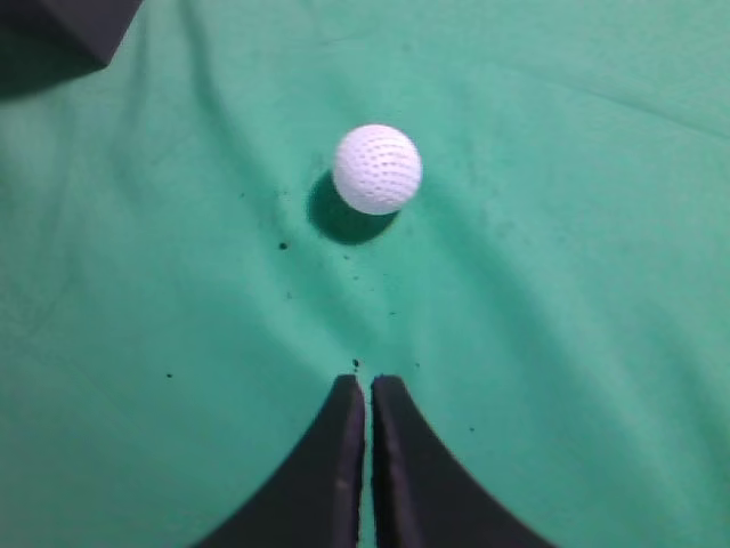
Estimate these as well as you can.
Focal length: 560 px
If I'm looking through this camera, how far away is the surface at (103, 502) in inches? I'd estimate 9.8 in.
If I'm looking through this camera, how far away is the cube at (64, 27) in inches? I'd estimate 10.2 in.
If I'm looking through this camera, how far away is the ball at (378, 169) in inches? I'd estimate 9.4 in.
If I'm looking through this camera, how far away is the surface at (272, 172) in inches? I'd estimate 11.0 in.
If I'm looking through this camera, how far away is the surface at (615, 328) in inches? I'd estimate 9.9 in.
